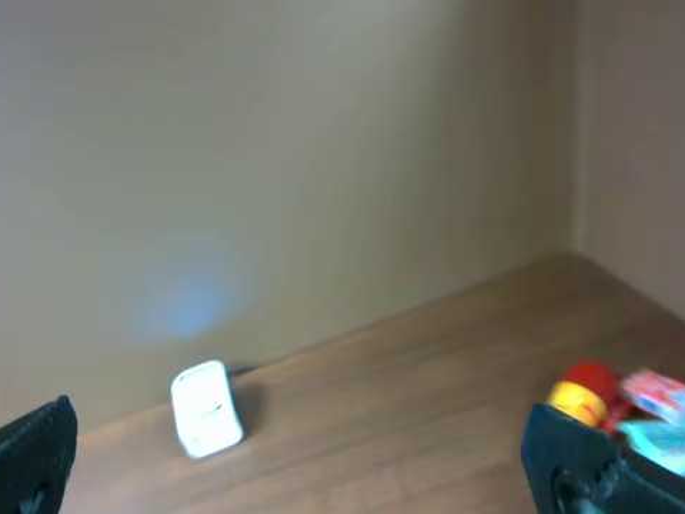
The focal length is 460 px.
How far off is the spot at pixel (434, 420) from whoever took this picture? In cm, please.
I'd say 69.3 centimetres.

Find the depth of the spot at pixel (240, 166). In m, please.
I'd estimate 0.677 metres.

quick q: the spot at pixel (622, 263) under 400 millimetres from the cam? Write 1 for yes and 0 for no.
0

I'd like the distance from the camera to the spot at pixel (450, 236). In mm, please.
851 millimetres from the camera.

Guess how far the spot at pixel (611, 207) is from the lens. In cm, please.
It's 80.1 centimetres away.

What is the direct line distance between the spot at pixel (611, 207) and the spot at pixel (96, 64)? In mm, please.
Around 808 millimetres, point to point.

